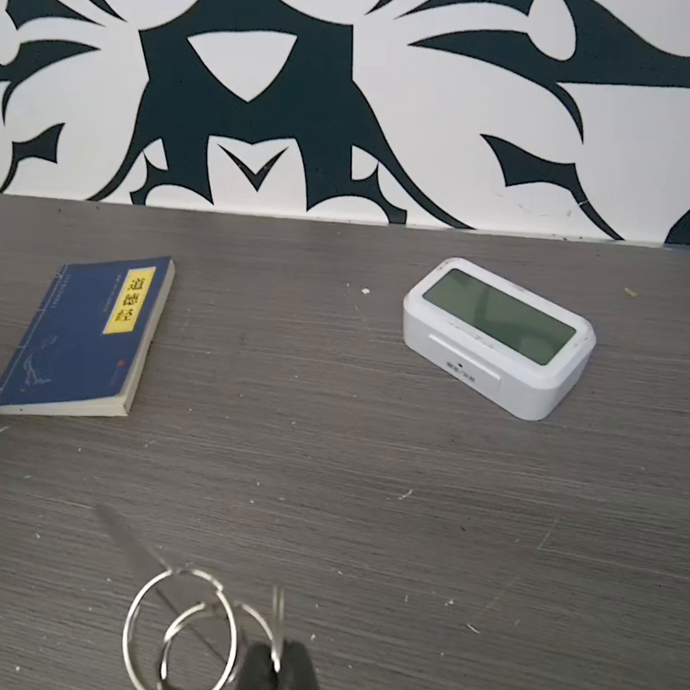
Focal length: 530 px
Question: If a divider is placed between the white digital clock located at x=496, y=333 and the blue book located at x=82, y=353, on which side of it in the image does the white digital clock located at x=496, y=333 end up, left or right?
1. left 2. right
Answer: 2.

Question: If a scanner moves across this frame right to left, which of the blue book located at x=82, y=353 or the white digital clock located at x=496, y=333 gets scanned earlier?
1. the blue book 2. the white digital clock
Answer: 2.

